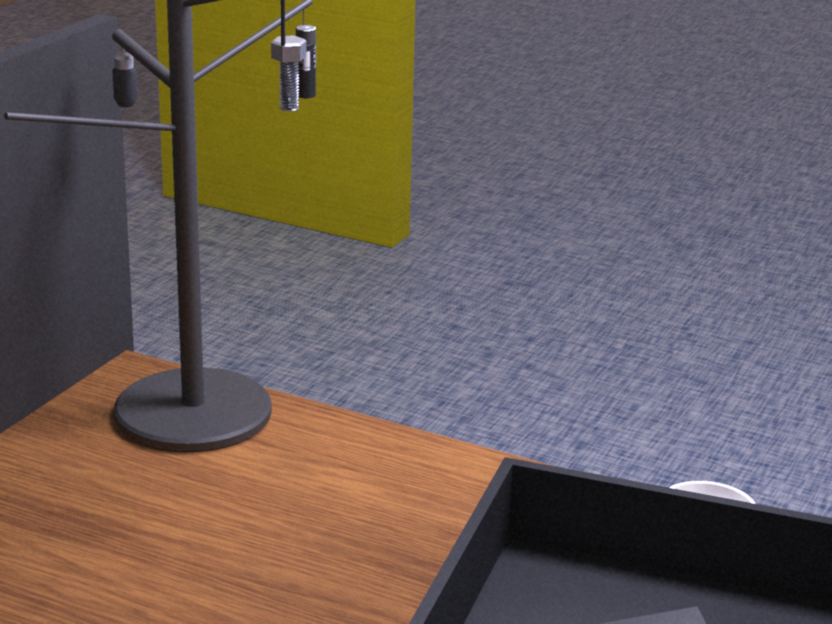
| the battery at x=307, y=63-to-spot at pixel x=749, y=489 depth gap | 1.25 m |
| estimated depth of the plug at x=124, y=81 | 1.57 m |
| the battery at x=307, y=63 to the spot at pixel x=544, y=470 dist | 0.44 m |
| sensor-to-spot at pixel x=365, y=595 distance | 1.40 m |
